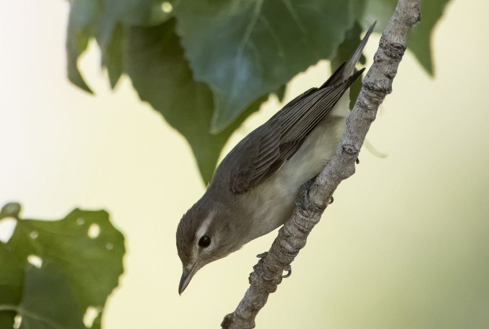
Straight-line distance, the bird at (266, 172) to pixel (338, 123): three centimetres.
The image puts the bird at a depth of twenty-six centimetres.
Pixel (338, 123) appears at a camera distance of twenty-six centimetres.
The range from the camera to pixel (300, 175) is twenty-five centimetres.
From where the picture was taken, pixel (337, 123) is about twenty-six centimetres away.
